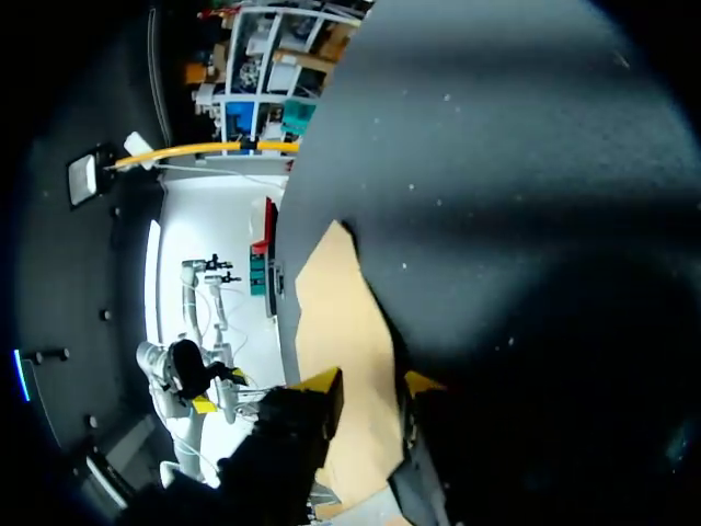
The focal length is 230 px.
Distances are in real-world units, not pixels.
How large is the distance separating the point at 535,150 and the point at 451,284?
0.05 meters

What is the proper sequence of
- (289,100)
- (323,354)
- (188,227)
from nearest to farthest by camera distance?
(323,354)
(289,100)
(188,227)

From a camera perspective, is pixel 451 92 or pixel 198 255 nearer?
pixel 451 92

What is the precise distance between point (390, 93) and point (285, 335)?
0.56 meters

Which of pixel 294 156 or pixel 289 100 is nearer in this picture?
pixel 289 100

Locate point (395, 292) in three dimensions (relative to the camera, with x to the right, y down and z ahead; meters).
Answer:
(0.014, 0.005, 0.105)

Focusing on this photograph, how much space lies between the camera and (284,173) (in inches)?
119.56

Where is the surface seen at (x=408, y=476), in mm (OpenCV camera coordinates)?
(23, 109, 93)

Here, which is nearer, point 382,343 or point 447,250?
point 447,250

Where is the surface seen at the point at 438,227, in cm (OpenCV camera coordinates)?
(2.6, -2.0, 7.9)

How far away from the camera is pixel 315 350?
0.23 metres

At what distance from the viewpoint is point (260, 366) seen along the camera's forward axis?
2.70m

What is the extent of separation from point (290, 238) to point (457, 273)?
1.259ft

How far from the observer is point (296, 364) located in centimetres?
41.5

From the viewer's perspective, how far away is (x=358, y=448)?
149 mm

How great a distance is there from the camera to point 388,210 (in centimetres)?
10.9

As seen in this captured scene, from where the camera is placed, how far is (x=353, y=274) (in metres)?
0.14

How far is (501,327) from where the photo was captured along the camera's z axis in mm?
57

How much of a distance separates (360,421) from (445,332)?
0.355 feet

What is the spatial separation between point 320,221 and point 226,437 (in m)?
3.46

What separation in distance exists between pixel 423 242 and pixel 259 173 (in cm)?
358.1

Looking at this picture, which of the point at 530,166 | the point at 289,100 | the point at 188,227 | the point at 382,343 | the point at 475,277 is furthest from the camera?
the point at 188,227

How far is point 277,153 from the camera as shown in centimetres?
278.5
